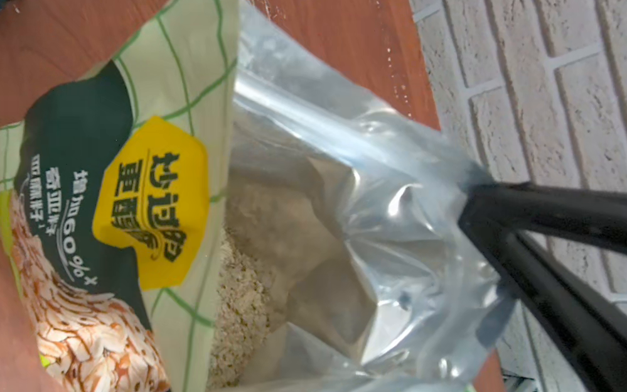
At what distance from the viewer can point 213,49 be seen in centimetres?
8.8

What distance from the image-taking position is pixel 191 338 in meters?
0.082

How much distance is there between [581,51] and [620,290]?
25.5cm

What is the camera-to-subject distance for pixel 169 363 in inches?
3.31

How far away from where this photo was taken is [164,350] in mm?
86

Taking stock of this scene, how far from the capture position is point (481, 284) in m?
0.174

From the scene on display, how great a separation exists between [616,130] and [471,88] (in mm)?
153

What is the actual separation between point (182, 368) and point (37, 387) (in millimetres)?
201

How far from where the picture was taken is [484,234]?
0.548 ft

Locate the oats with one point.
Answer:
(240,298)

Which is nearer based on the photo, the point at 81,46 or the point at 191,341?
the point at 191,341

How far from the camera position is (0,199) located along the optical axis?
17.9cm

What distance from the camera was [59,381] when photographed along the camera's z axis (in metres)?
0.221

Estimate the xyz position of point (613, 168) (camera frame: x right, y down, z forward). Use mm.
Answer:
(311, -27, 578)

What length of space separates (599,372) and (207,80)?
0.471 ft

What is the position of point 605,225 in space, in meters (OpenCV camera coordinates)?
(0.079, 0.008, 0.151)

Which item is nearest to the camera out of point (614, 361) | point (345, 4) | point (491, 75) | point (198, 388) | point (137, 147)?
point (198, 388)

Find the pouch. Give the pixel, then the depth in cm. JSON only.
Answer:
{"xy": [120, 206], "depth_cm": 10.3}

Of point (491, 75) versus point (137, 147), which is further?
point (491, 75)
